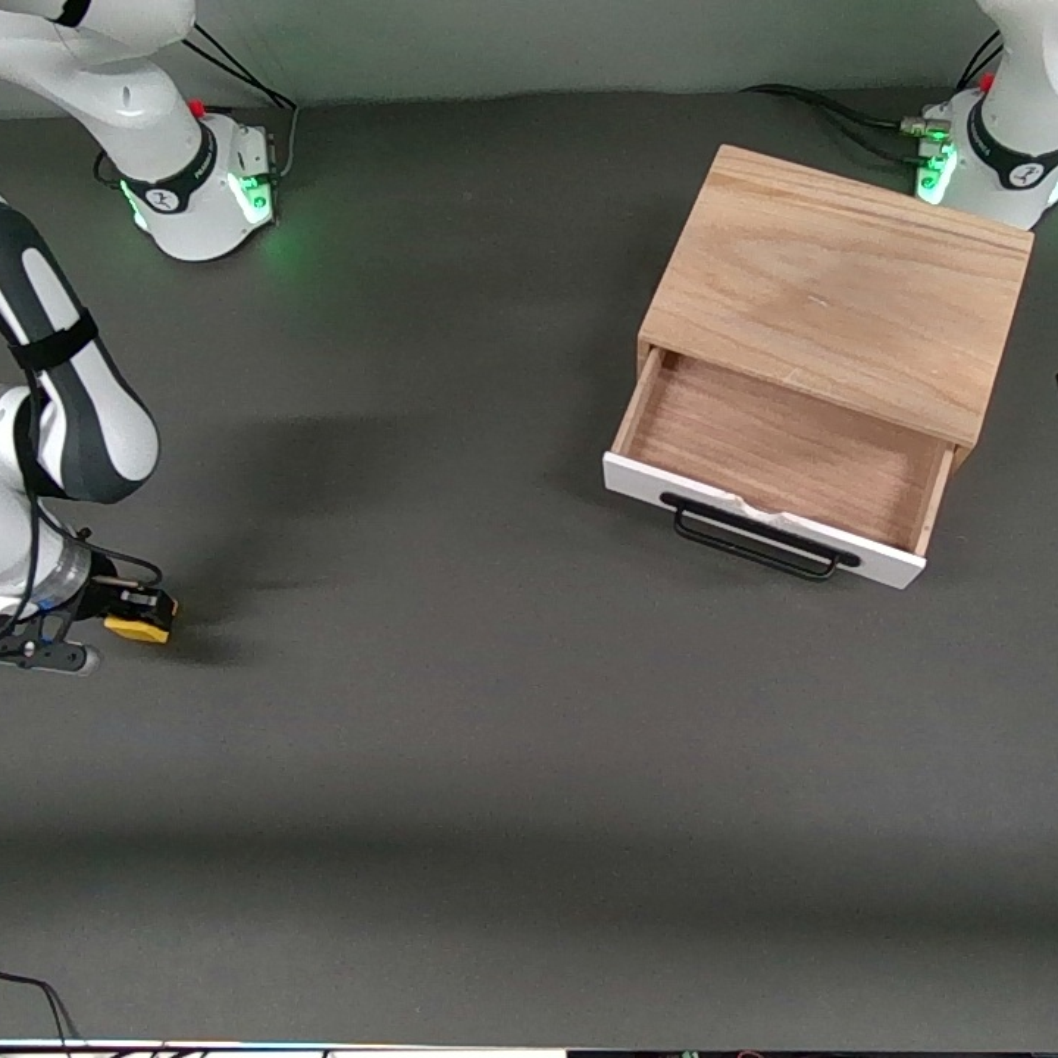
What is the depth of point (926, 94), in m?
1.309
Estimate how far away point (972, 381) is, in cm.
92.4
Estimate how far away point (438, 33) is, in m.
1.255
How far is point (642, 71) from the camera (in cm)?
132.1
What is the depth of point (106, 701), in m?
1.061
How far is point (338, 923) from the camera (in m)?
0.976
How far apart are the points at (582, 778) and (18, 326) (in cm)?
66.7
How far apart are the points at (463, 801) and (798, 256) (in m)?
0.666
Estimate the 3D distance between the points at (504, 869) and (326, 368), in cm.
63.8
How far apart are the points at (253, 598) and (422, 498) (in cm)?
22.4
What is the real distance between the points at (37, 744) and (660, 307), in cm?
81.9
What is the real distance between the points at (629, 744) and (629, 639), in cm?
11.5
